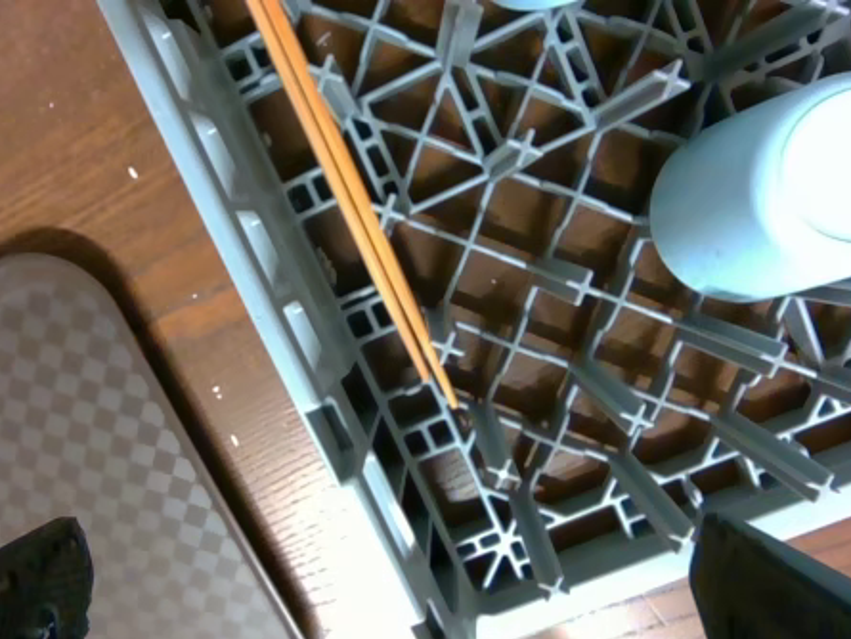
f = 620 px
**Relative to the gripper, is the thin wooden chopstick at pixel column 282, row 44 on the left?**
yes

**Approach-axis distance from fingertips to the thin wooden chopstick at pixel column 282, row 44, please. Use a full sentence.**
Measured along the approach axis, the fingertips are short of the thin wooden chopstick at pixel column 282, row 44 by 23.2 cm.

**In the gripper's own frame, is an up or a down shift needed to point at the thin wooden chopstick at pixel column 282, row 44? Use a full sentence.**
In gripper coordinates, pointing straight at the thin wooden chopstick at pixel column 282, row 44 requires the gripper to move up.

